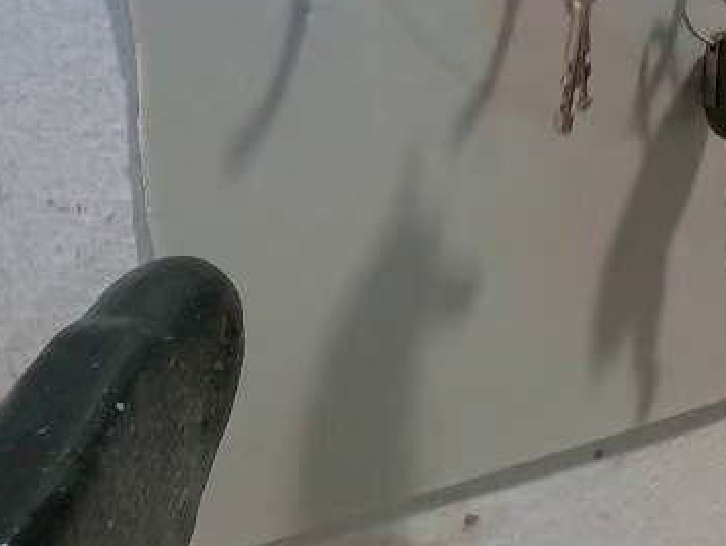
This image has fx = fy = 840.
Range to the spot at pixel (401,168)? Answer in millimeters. 223
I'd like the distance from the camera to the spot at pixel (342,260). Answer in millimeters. 225
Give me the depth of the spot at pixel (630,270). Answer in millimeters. 263
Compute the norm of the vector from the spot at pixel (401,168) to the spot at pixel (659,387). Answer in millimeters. 130
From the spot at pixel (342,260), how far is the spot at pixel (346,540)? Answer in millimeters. 89
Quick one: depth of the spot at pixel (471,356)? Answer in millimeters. 250
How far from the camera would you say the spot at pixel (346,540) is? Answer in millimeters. 254
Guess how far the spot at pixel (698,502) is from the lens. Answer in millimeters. 311
